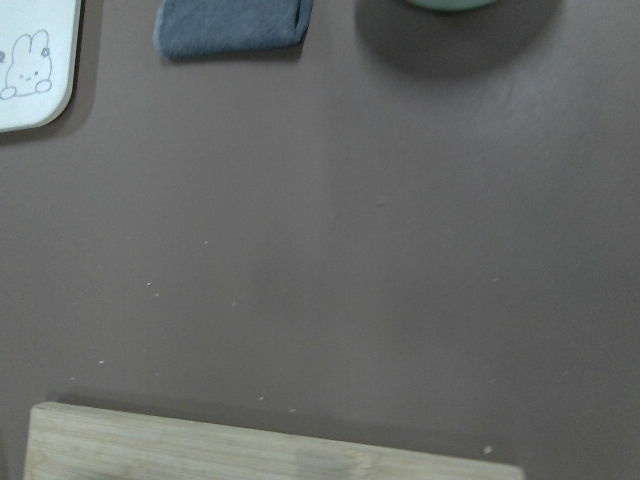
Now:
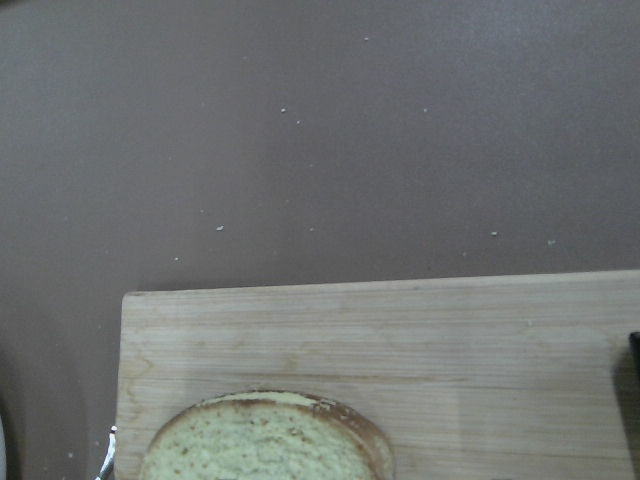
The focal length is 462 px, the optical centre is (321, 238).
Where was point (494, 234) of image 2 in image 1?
[259, 398]
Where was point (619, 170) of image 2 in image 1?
[334, 368]
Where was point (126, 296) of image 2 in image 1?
[34, 407]
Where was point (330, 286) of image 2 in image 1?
[151, 425]
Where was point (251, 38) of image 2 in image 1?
[132, 224]
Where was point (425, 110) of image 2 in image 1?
[231, 303]
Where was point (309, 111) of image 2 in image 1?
[162, 288]
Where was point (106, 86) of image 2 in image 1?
[35, 239]
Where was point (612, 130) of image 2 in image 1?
[334, 340]
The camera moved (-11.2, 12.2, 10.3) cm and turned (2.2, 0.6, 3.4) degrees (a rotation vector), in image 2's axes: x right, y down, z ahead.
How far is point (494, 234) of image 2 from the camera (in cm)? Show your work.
In image 1: (259, 398)
Lens distortion: small
With the camera's turn undone = (259, 398) rotated by (-2.2, -0.6, -3.4) degrees = (263, 422)
Shift in x = 263 - 494 = -231 px
Pixels from centre = 263 - 321 = -58 px
Depth = (focal length · move right - pixels from centre · move ahead) / shift = (462 · (-11.2) - (-58) · 10.3) / (-231) = (-5174.4 - (-597.4)) / (-231) = -4577 / (-231) = 19.8 cm
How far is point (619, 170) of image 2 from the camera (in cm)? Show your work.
In image 1: (334, 368)
Lens distortion: small
With the camera's turn undone = (334, 368) rotated by (-2.2, -0.6, -3.4) degrees = (338, 386)
Shift in x = 338 - 619 = -281 px
Pixels from centre = 338 - 321 = 17 px
Depth = (focal length · move right - pixels from centre · move ahead) / shift = (462 · (-11.2) - 17 · 10.3) / (-281) = (-5174.4 - 175.1) / (-281) = -5349.5 / (-281) = 19.0 cm
